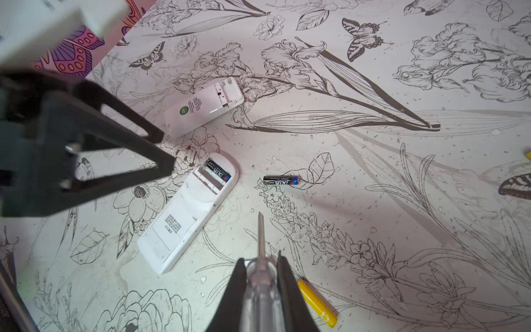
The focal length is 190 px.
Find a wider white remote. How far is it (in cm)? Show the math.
Location: (201, 106)
Endpoints: (193, 94), (208, 122)
Apparent span = √((208 - 193)² + (122 - 94)²) = 32 px
Actual span ≈ 5.1 cm
Distance from the camera = focal length × actual span / apparent span = 190 × 5.1 / 32 = 30.3 cm
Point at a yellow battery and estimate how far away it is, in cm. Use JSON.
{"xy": [317, 304], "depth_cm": 17.5}
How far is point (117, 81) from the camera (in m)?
0.39
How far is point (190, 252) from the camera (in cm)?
22.9
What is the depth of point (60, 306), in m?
0.24
